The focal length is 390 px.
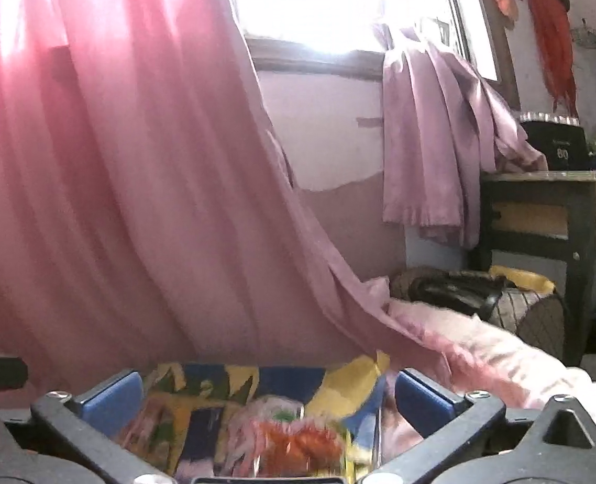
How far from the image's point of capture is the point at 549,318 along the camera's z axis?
0.566 metres

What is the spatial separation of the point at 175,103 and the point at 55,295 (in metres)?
0.351

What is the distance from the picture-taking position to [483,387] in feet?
1.380

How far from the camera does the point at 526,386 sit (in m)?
0.383

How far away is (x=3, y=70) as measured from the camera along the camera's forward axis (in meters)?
0.458

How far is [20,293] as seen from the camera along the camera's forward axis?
1.574 feet

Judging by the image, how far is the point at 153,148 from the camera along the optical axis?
530 mm

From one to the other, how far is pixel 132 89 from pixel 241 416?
18.69 inches

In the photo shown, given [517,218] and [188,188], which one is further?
[517,218]

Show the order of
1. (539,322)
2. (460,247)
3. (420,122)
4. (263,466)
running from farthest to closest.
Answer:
(460,247)
(420,122)
(539,322)
(263,466)

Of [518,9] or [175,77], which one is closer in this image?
[175,77]

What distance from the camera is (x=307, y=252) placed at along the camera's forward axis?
1.877ft

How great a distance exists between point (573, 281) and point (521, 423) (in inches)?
30.77

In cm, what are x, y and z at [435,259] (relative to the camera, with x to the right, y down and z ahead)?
(34.3, 3.8, 93.6)

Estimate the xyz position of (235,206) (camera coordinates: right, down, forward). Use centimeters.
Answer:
(-9.6, -5.6, 60.2)

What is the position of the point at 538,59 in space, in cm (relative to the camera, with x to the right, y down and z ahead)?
(89.1, -68.9, 112.8)

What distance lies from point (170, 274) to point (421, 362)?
0.383 metres

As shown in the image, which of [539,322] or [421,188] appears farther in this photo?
[421,188]

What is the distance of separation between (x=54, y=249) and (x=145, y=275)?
156 mm

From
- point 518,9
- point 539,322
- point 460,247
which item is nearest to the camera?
point 539,322

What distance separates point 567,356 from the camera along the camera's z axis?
623 mm

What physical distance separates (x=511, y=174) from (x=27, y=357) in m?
1.028

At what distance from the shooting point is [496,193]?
853 mm
